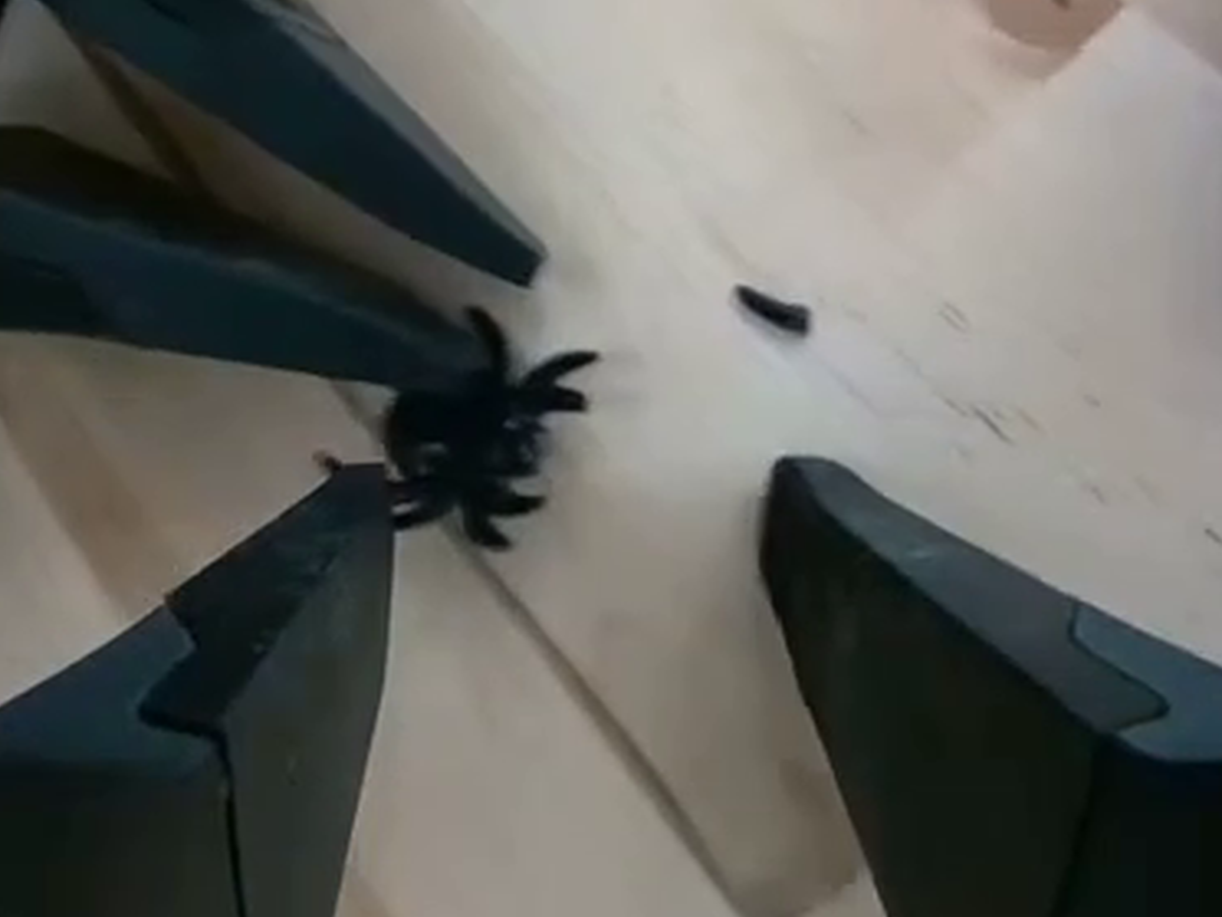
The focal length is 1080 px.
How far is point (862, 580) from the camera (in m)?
0.087
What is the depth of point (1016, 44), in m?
0.104
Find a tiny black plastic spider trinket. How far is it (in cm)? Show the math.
Position in the image: (461, 432)
Edge pixels: (390, 401), (542, 456)
Size in pixels = √((542 - 390)² + (456 - 401)²) = 162 px
Real size ≈ 1.9 cm
Depth = focal length × real size / size in pixels = 1080 × 1.9 / 162 = 12.7 cm
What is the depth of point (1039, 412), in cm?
10.0
